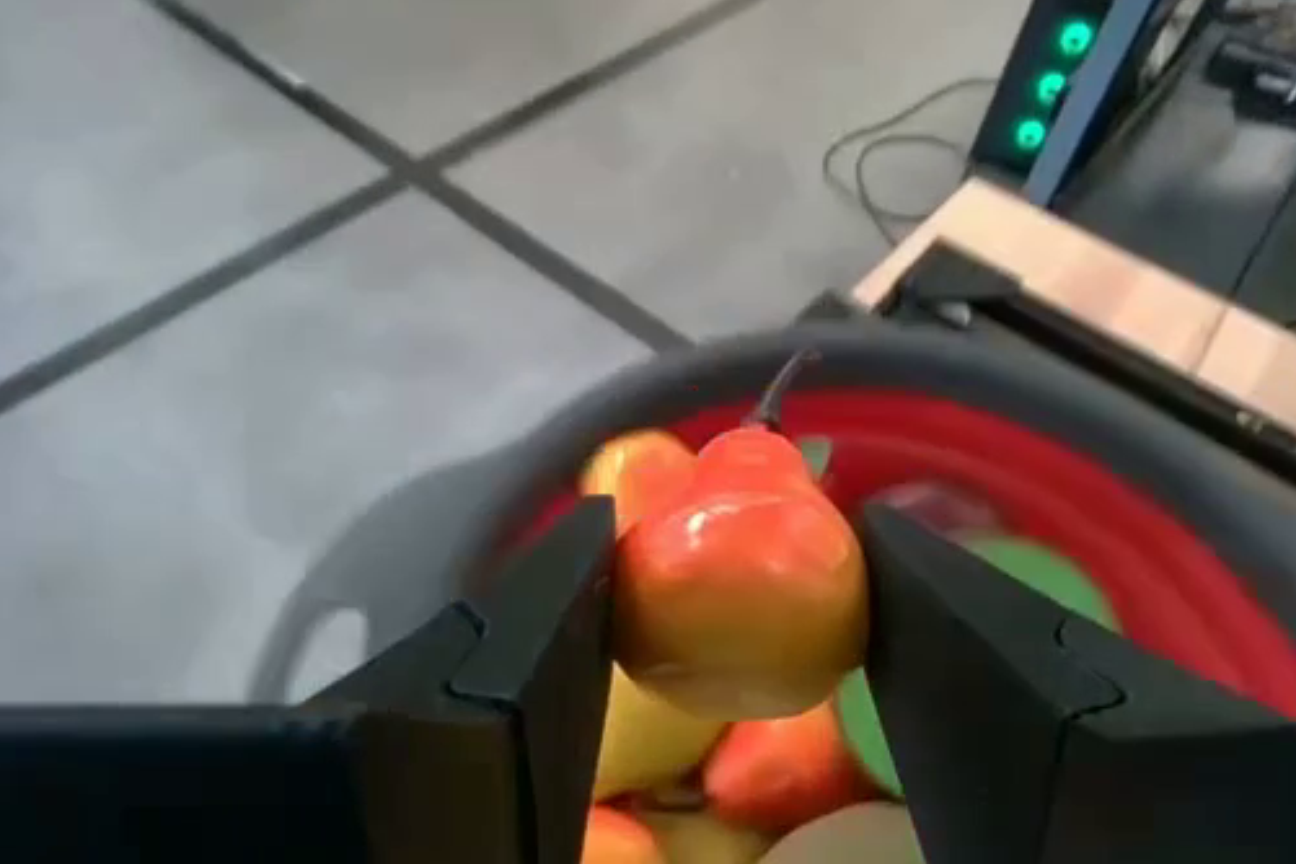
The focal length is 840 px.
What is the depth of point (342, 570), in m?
0.16
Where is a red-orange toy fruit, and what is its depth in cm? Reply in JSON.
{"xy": [741, 619], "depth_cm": 8.7}
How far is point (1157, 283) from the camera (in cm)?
56.4
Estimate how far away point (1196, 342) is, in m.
0.53
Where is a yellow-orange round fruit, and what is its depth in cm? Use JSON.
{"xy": [642, 464], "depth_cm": 18.3}
